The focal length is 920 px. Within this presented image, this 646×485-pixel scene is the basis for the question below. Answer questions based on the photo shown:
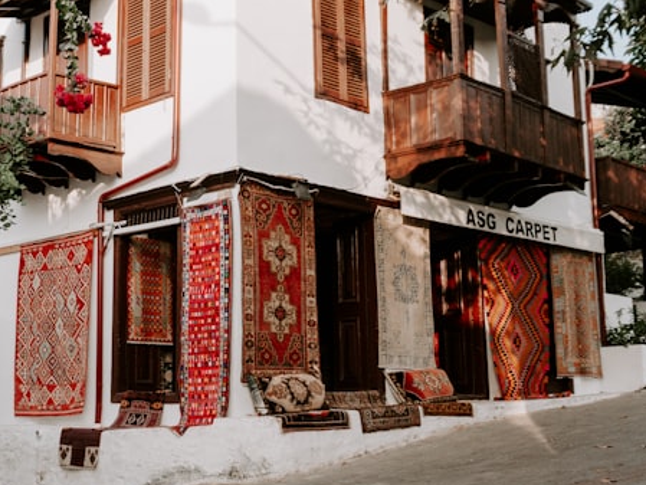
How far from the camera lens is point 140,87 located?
12076 millimetres

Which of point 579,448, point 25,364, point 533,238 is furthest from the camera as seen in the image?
point 533,238

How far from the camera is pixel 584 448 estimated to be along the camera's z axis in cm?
1023

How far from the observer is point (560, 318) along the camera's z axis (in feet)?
50.2

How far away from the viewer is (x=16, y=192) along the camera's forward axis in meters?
6.08

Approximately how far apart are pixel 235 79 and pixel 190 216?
1.71 m

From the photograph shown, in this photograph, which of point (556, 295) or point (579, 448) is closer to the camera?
point (579, 448)

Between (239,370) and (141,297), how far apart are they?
7.03 ft

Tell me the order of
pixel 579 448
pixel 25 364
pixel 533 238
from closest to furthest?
1. pixel 579 448
2. pixel 25 364
3. pixel 533 238

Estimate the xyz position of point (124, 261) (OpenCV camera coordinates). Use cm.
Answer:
(-259, 24, 1178)

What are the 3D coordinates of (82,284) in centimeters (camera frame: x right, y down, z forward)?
(-321, 56, 1201)

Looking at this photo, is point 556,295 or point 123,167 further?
point 556,295

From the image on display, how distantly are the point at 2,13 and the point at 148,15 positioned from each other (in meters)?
2.84

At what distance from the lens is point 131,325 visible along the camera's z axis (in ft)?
38.1

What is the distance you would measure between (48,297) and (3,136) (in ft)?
22.0

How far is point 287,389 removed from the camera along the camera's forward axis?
10.4 metres

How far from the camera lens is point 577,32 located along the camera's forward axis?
8470 mm

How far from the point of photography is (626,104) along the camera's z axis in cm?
1980

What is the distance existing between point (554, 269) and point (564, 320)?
2.68 ft

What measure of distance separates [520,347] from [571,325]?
53.3 inches

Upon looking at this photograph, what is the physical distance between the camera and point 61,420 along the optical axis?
39.0 ft

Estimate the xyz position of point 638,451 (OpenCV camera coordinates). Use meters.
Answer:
(3.09, 2.08, 9.80)

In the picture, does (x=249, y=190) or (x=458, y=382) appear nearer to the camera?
(x=249, y=190)
